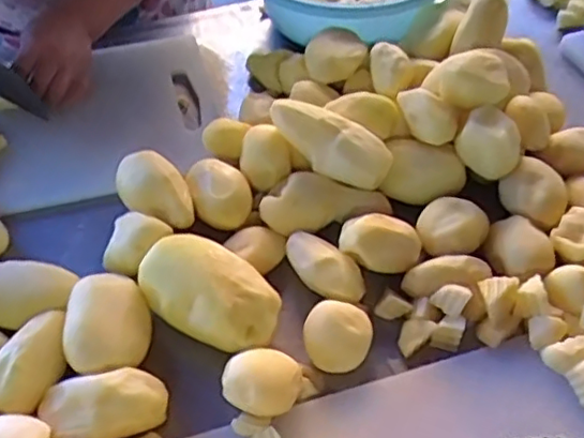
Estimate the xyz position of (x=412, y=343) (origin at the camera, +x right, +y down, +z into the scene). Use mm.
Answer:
(104, 107, 566)

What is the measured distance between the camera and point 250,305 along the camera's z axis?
1.792 ft

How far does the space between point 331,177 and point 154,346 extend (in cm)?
23.9

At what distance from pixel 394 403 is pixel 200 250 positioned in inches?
8.16

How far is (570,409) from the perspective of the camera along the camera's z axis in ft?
1.70

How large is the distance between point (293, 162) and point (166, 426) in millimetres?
292

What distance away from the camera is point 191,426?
1.770 feet

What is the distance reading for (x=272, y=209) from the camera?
63.4 centimetres

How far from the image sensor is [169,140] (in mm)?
759

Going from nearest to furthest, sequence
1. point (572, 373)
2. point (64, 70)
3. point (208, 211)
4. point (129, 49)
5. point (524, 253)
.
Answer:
point (572, 373) < point (524, 253) < point (208, 211) < point (64, 70) < point (129, 49)

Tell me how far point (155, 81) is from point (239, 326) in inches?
16.10

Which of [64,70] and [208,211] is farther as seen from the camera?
[64,70]

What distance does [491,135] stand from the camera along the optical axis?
621 mm

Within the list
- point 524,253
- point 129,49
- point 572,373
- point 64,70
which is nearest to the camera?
point 572,373

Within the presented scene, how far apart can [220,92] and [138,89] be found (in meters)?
0.10

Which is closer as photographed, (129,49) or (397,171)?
(397,171)

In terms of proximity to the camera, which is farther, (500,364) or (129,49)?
(129,49)

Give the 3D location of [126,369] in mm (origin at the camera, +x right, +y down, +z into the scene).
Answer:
(-130, 119, 522)

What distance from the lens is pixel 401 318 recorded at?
587 mm

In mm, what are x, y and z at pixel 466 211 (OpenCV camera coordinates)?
(161, -7, 607)

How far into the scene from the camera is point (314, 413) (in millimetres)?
522

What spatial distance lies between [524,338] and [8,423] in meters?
0.42

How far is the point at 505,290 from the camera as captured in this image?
1.831 ft
